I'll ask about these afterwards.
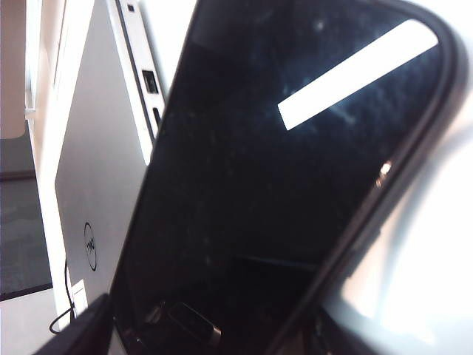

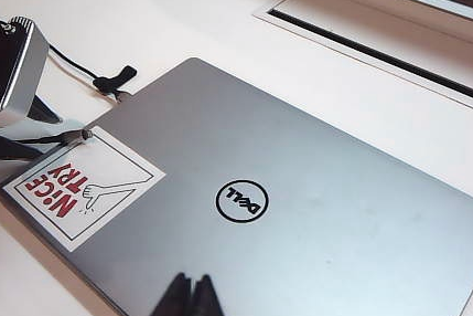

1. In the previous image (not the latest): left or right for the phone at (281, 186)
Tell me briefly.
Easy: right.
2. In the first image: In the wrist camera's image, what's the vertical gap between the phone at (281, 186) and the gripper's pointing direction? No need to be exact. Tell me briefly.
Roughly 34 millimetres up.
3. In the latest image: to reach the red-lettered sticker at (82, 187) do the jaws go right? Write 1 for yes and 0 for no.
0
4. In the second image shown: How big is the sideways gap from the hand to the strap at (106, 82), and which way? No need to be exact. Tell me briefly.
About 137 millimetres to the left.
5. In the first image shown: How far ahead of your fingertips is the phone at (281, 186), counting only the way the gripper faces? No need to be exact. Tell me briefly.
Approx. 11 millimetres.
